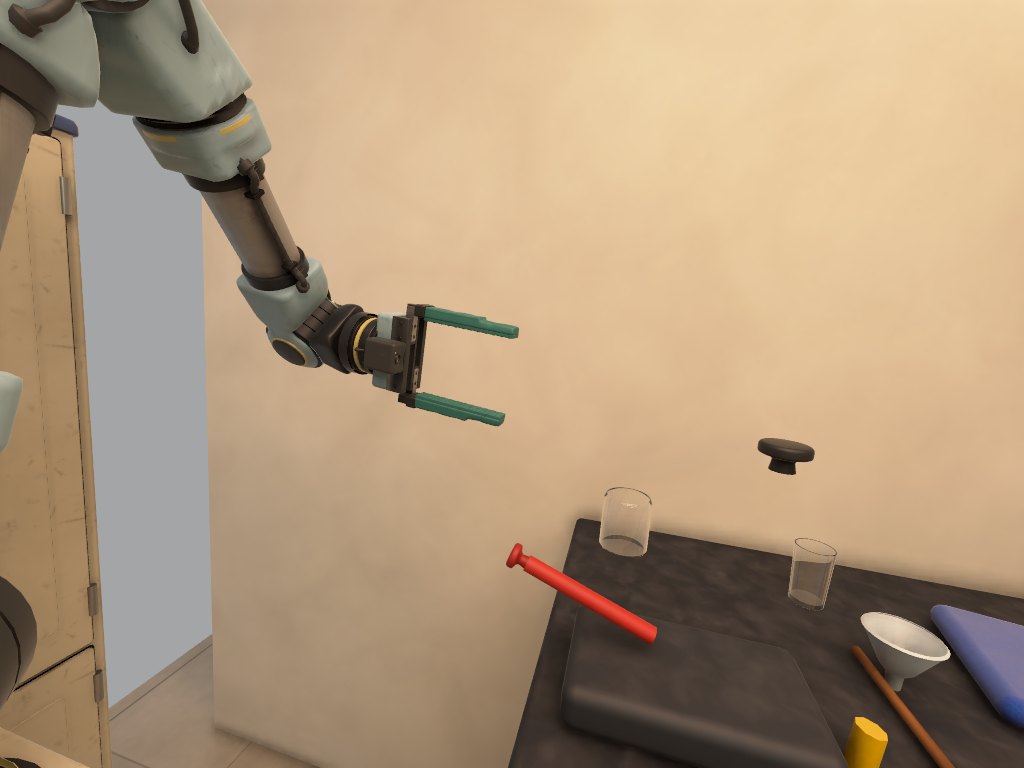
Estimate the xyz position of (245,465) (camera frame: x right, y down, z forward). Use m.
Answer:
(-0.733, 0.224, 1.191)

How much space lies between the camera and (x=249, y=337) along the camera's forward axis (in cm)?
113.7

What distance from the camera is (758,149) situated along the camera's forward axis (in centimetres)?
79.2

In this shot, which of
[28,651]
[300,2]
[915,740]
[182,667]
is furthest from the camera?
[182,667]

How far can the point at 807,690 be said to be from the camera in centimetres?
46.0

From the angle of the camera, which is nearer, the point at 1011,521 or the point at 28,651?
the point at 28,651

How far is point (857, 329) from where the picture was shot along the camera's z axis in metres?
0.784

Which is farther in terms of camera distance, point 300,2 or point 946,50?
point 300,2

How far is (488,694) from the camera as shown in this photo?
42.28 inches

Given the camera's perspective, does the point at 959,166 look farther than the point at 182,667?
No

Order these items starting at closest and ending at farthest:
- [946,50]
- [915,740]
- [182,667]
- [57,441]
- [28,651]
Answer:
[28,651]
[57,441]
[915,740]
[946,50]
[182,667]

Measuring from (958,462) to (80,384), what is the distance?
1.268 meters

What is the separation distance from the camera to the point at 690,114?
32.04 inches

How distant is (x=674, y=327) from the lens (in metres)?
0.864

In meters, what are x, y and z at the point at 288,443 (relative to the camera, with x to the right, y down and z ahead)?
(-0.591, 0.157, 1.144)

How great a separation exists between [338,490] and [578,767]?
880 mm

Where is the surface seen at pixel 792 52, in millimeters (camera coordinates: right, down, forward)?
(494, -584, 762)

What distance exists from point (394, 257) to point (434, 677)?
3.458 feet

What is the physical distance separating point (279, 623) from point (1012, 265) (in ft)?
5.902

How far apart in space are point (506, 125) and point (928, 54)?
28.51 inches

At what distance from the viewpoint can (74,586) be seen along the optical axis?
430 millimetres

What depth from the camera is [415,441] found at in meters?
1.045

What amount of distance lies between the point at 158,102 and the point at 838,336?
97.7 cm
